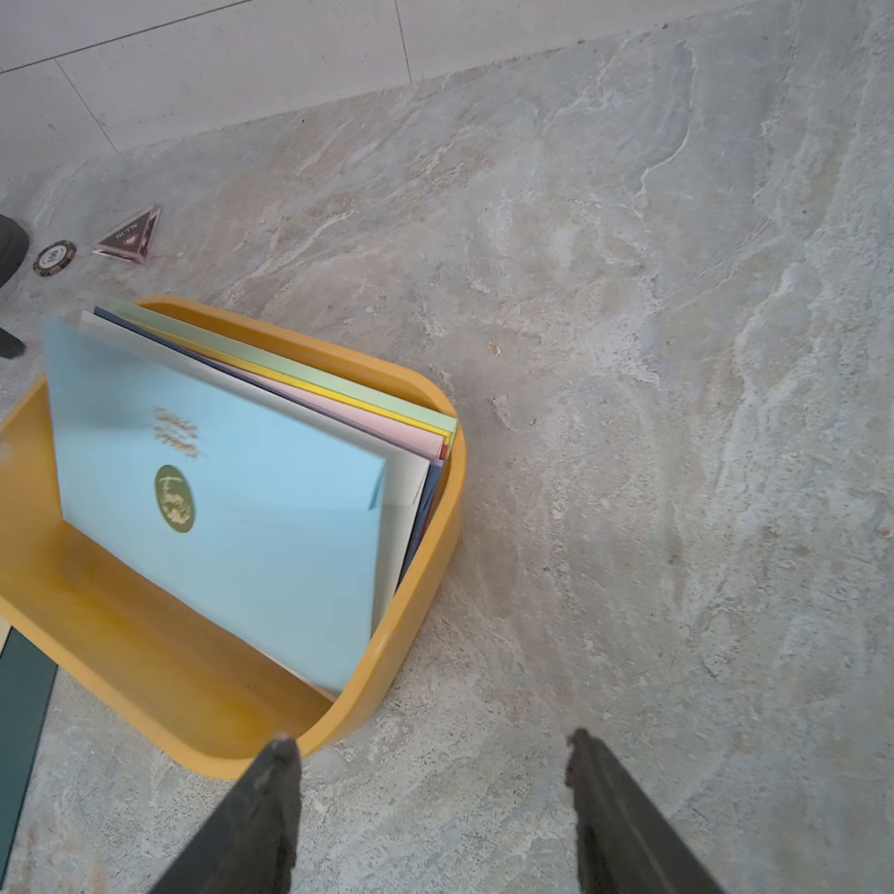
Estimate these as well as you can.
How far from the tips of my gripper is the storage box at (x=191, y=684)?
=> 17.9cm away.
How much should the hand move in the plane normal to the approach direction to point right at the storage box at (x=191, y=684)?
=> It's 11.1cm left and 9.5cm down.
